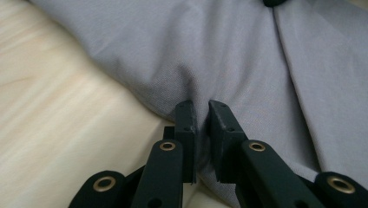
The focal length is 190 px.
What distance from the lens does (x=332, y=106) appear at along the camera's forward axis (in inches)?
5.16

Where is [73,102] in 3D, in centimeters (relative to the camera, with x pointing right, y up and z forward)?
(-6.7, 0.1, 11.3)

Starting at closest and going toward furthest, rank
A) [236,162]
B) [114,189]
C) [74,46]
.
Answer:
[114,189], [236,162], [74,46]

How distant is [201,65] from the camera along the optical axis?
12.2 cm

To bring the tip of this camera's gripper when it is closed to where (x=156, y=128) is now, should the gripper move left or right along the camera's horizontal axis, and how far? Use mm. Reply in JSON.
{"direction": "left", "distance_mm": 24}

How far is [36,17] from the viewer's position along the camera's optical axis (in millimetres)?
138

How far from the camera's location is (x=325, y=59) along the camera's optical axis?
164 mm

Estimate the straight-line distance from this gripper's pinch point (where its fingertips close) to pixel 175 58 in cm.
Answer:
3.9

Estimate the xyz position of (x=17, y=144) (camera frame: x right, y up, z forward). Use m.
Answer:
(-0.088, -0.021, 0.099)

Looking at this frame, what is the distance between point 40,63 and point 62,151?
2.50 inches

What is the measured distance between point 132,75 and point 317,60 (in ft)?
0.515

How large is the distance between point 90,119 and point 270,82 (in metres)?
0.126

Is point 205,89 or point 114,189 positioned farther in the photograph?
point 205,89

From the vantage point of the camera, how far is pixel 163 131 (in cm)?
9.5

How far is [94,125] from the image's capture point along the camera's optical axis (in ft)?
0.355

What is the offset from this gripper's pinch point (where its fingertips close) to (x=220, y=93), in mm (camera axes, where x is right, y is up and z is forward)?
(14, 15, 9)

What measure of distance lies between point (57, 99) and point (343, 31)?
24.4cm

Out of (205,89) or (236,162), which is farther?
(205,89)

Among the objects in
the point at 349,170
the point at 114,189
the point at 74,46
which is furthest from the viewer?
the point at 74,46

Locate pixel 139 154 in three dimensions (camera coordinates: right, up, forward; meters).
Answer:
(-0.025, -0.028, 0.105)

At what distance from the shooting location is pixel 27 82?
11.5 centimetres

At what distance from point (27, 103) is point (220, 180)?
0.115 m

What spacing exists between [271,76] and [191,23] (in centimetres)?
7.7

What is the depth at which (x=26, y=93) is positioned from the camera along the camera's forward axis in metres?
0.112

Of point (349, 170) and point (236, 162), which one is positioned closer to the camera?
point (236, 162)

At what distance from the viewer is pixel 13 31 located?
0.427 feet

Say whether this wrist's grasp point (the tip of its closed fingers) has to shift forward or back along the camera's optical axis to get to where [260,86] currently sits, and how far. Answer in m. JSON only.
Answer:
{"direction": "forward", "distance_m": 0.022}
